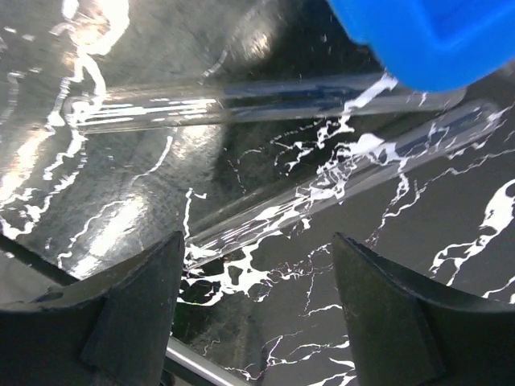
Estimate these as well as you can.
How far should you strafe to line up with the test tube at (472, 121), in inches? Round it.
4 inches right or so.
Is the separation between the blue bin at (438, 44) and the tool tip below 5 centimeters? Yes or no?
No
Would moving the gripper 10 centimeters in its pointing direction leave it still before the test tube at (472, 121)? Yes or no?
No
